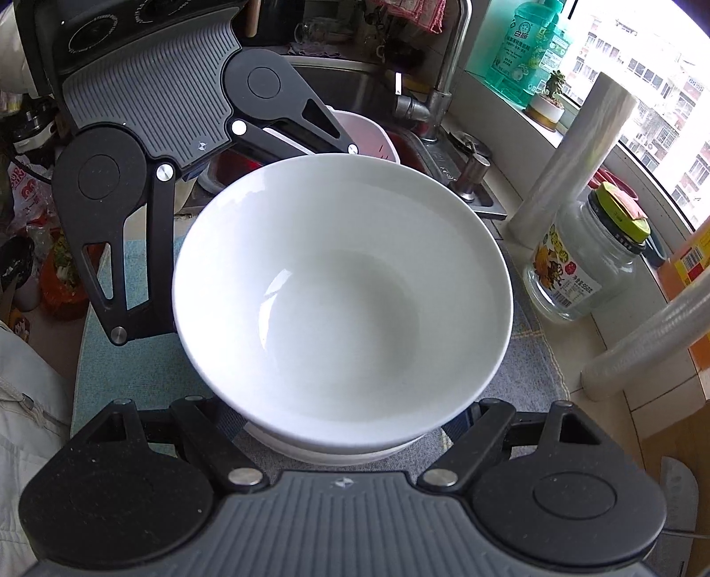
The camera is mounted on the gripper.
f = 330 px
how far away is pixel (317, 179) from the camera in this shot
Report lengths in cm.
approx. 12.4 cm

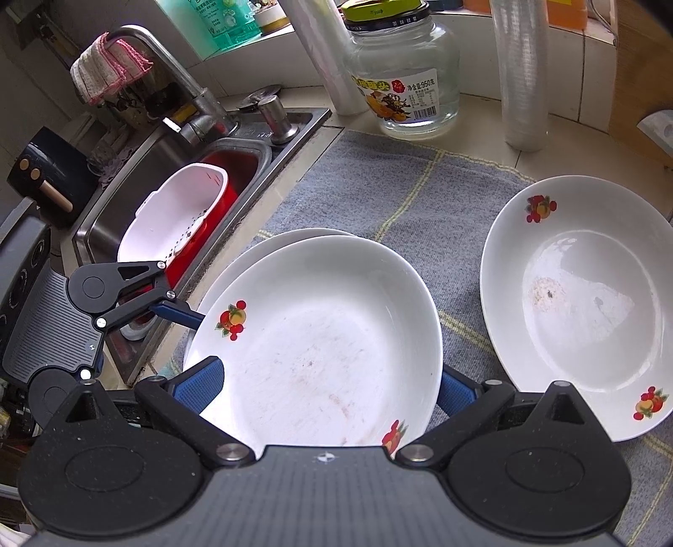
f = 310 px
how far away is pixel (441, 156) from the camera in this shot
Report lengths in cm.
approx. 25.9 cm

